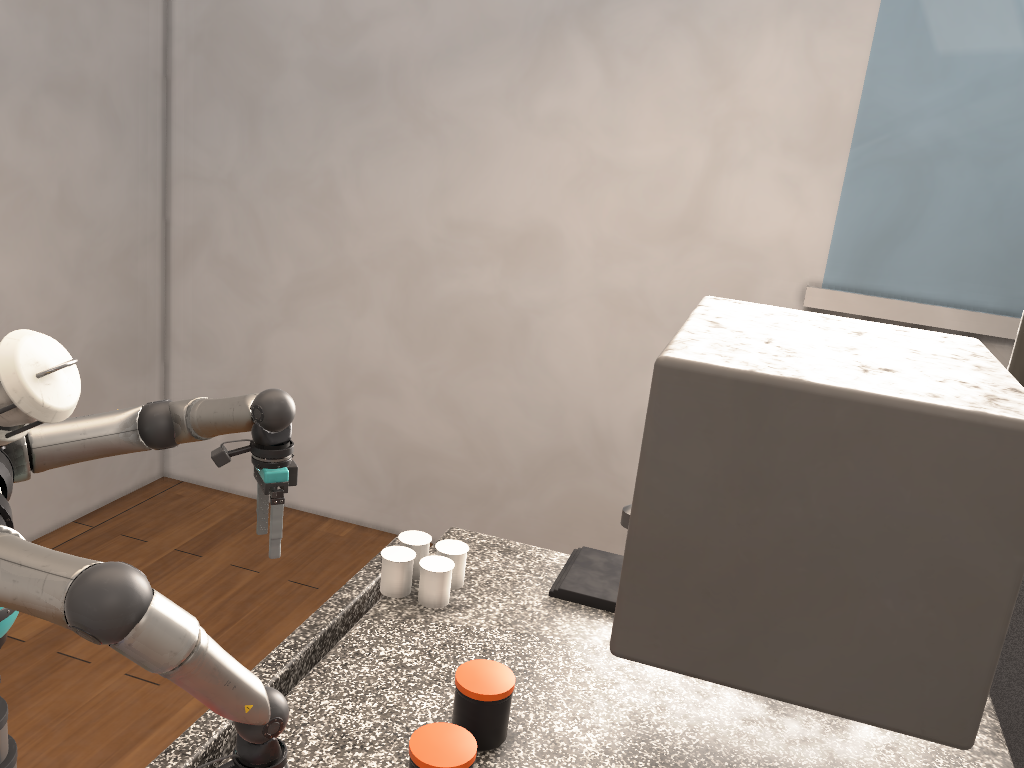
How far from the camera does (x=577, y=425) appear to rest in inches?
143.16

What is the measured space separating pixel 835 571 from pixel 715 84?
2.349 meters

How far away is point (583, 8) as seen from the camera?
10.707 feet

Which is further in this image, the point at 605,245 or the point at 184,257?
the point at 184,257

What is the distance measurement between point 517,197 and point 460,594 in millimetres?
1903

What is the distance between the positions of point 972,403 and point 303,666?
52.68 inches

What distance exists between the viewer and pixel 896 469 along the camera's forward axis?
3.933 ft

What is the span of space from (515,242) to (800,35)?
123.7cm

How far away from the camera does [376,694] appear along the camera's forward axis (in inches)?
64.29

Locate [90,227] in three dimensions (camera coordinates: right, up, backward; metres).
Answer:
(-1.656, 0.615, -3.580)

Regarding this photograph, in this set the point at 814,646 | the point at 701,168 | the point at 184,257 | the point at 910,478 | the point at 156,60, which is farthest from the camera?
the point at 184,257

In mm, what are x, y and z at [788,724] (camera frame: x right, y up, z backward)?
(511, -629, -1684)

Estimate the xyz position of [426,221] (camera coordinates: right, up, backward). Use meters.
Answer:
(-0.341, 0.647, -3.631)

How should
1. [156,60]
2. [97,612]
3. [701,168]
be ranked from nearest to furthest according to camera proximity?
[97,612] → [701,168] → [156,60]

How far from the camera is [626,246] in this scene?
3.413 metres

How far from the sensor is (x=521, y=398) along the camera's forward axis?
3.682m

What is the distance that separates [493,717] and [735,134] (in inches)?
93.36

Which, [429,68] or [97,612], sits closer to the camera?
[97,612]

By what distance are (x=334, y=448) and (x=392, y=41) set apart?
1707mm

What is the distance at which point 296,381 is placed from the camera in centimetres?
398.5

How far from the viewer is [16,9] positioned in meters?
3.072

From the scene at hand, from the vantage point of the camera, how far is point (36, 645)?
2949 millimetres
